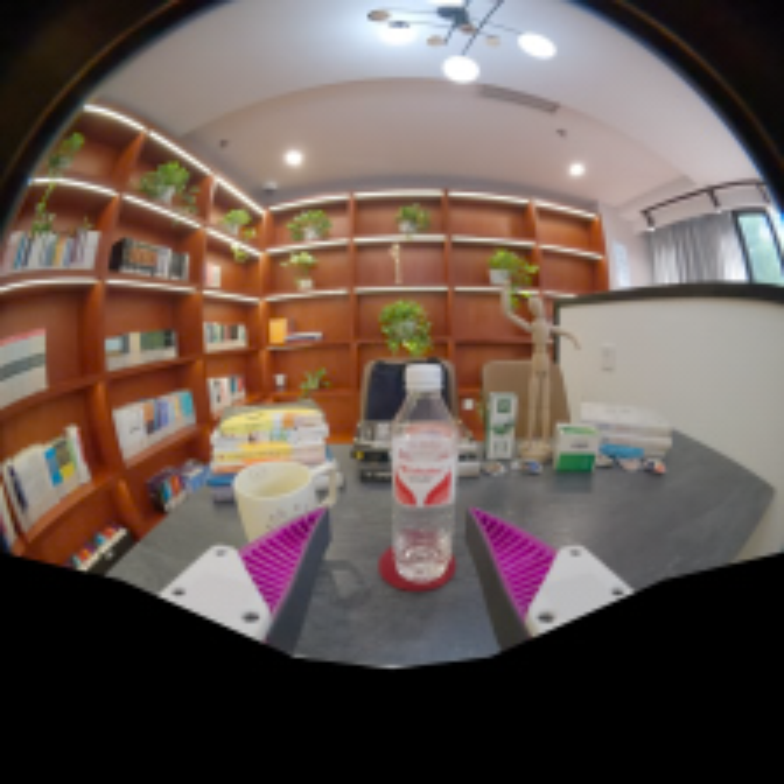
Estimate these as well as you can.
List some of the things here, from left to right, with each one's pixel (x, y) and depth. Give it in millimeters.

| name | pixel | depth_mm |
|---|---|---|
| white mug | [267, 495] | 326 |
| book | [278, 327] | 2478 |
| green potted plant | [302, 264] | 2372 |
| green potted plant | [313, 225] | 2246 |
| green potted plant | [316, 379] | 2622 |
| black office chair | [383, 393] | 1228 |
| red round coaster | [386, 565] | 307 |
| green potted plant | [404, 327] | 2440 |
| green potted plant | [411, 218] | 2246 |
| clear plastic water bottle | [425, 435] | 248 |
| green and white box | [502, 407] | 571 |
| wooden mannequin figure | [540, 330] | 539 |
| green and white box | [575, 449] | 488 |

